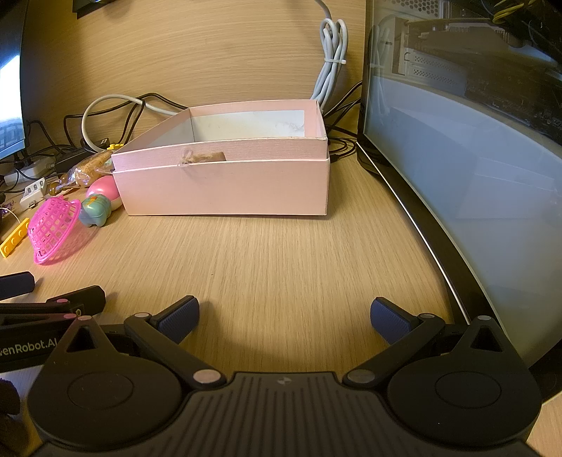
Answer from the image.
does the spot at pixel [274, 361] sit closer to the lens than the spot at pixel [285, 46] does
(yes/no) Answer: yes
what's the real distance the spot at pixel [285, 46] to the spot at pixel [497, 278] Answer: 39.1 centimeters
Could you tell me how far apart the spot at pixel [274, 361] and the spot at pixel [130, 328] really are? Answer: 8.1 centimeters
please estimate depth for the spot at pixel [318, 161] Answer: 19.1 centimeters
